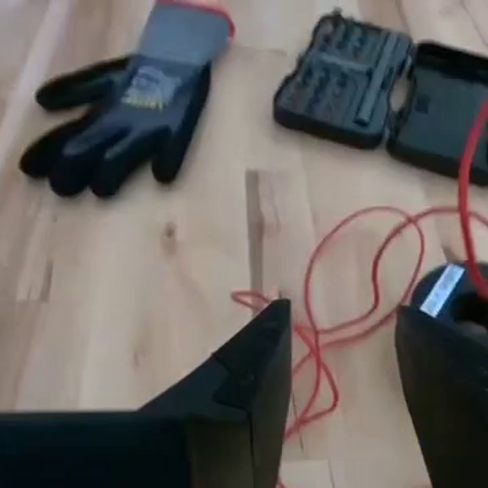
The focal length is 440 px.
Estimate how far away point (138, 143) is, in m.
0.304
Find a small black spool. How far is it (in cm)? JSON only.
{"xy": [446, 298], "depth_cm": 23.6}
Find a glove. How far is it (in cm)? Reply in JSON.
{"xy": [145, 88], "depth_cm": 33.8}
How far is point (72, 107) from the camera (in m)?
0.337
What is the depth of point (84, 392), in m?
0.224
